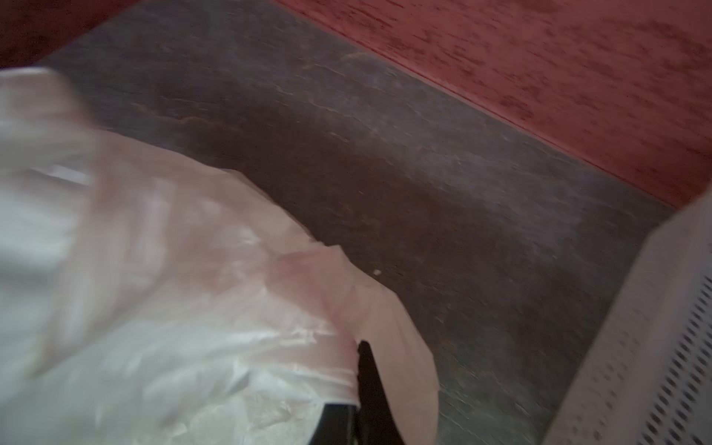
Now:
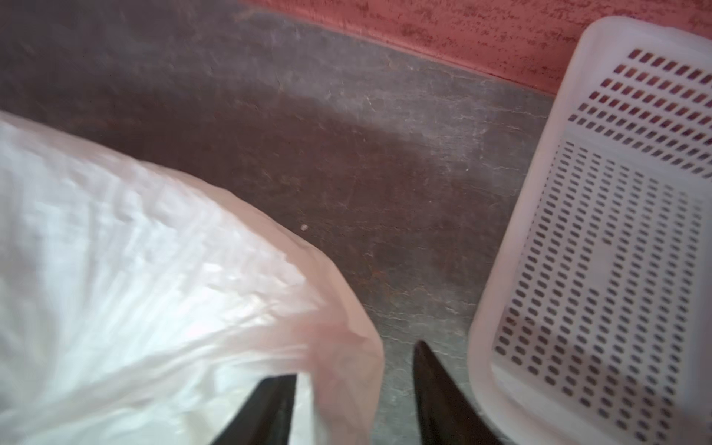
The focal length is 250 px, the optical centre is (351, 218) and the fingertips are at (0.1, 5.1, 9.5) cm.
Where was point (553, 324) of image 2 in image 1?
out of view
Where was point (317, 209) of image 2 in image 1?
[393, 257]
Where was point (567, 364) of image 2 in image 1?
out of view
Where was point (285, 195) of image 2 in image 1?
[363, 234]
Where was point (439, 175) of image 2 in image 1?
[524, 255]
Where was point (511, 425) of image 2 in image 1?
out of view
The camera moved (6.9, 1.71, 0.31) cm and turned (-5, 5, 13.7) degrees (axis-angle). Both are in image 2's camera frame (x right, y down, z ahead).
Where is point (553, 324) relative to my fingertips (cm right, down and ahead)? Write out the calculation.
Same point in image 1: out of view, so can't triangulate
Estimated depth ≈ 24.7 cm
Right of the camera ≈ 20.0 cm
Down from the camera ≈ 9.8 cm
Offset = (right, down, depth) - fingertips = (20.0, 9.8, 24.7) - (0.1, 5.1, 9.5) = (19.9, 4.7, 15.2) cm
Would closing now pinch that exact spot? no
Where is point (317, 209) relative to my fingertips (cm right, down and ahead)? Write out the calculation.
Same point in image 1: (393, 257)
Lens distortion: small
Corrected for the turn = (393, 257) rotated by (5, -5, -13.7) degrees = (376, 227)
Shift in x = 376 - 317 = 59 px
Pixels from centre = 376 - 351 = 25 px
Depth = (focal length × move right - pixels from centre × move ahead) / shift = (250 × 6.9 - 25 × 0.31) / 59 = (1725 - 7.75) / 59 = 1717.25 / 59 = 29.1 cm
Right of the camera = (x - centre x) × depth / focal length = (317 - 351) × 29.1 / 250 = -4.0 cm
Down from the camera = (y - centre y) × depth / focal length = (209 - 218) × 29.1 / 250 = -1.0 cm
Offset = (right, down, depth) - fingertips = (-4.0, -1.0, 29.1) - (0.1, 5.1, 9.5) = (-4.1, -6.1, 19.6) cm
Would closing now pinch that exact spot? no
